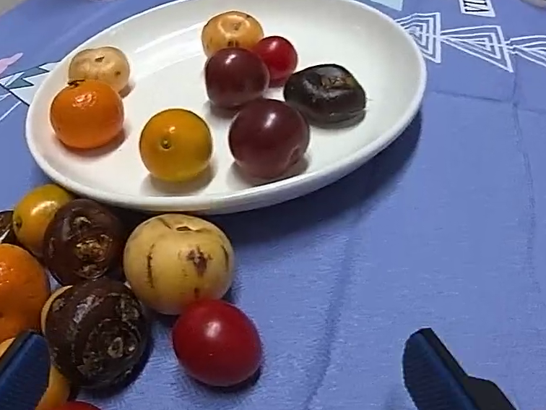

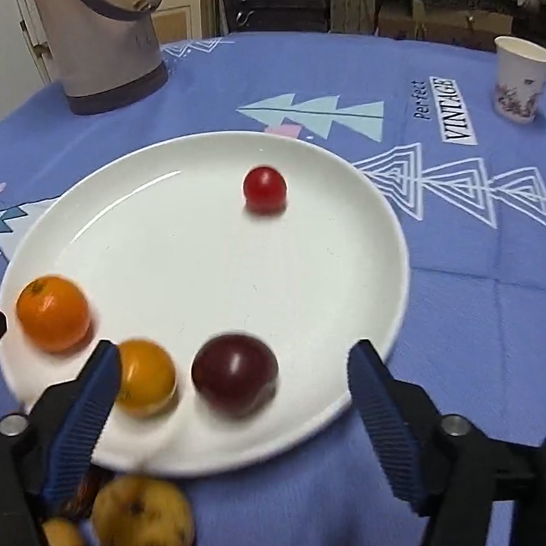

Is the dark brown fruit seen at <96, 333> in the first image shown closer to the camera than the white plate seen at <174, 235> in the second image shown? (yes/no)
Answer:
Yes.
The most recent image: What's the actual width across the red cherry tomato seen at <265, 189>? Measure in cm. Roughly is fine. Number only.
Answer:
3
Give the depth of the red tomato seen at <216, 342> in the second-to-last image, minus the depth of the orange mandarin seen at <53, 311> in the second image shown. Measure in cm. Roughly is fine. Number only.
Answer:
-6
